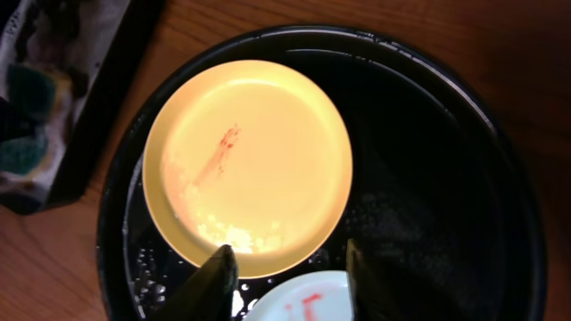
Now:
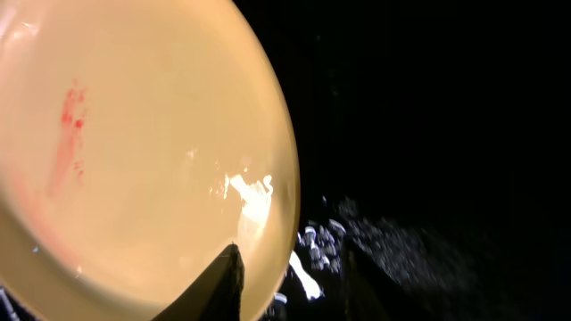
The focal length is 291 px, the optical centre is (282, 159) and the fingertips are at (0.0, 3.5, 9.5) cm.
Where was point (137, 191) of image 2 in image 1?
[256, 188]
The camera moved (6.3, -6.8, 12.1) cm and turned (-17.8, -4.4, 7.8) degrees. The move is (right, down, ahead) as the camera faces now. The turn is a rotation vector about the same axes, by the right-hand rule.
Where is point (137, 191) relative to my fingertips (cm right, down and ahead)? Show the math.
Same point in image 1: (256, 188)
Lens distortion: small
With the camera's turn undone = (256, 188) rotated by (17.8, 4.4, -7.8) degrees = (276, 99)
Parallax in x = 276 - 137 = 139 px
Pixels from centre = 276 - 282 = -6 px
Depth = (focal length * move right - pixels from centre * move ahead) / parallax = (291 * 6.3 - (-6) * 12.1) / 139 = (1833.3 - (-72.6)) / 139 = 1905.9 / 139 = 13.7 cm
Right of the camera = (x - centre x) * depth / focal length = (137 - 282) * 13.7 / 291 = -6.8 cm
Down from the camera = (y - centre y) * depth / focal length = (191 - 159) * 13.7 / 291 = 1.5 cm
From the fingertips = (right, down, depth) - fingertips = (-6.8, 1.5, 13.7) - (0.0, 3.5, 9.5) = (-6.8, -2.0, 4.2) cm
Would closing now pinch that exact spot? no
